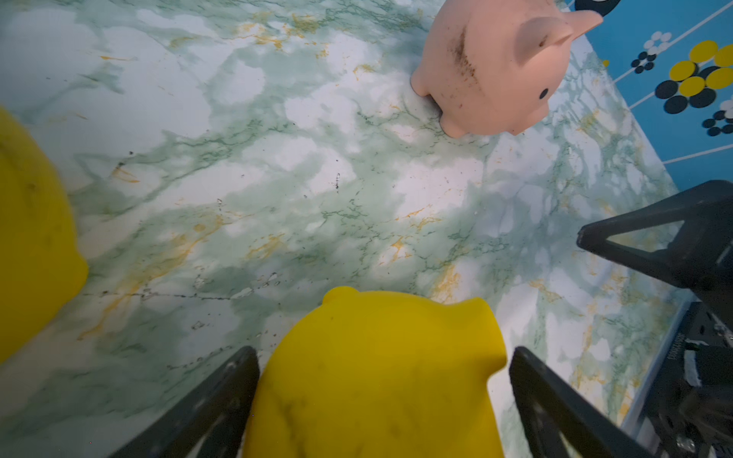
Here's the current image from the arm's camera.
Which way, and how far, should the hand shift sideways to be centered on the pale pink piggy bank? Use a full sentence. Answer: To be in line with the pale pink piggy bank, the fingertips should slide 8.0 cm right.
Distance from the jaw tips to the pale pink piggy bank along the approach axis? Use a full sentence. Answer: Projected onto the approach axis, the distance from the fingertips to the pale pink piggy bank comes to 14.4 cm.
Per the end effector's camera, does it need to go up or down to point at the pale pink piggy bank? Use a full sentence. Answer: To point right at the pale pink piggy bank, the image-frame shift for the gripper is up.
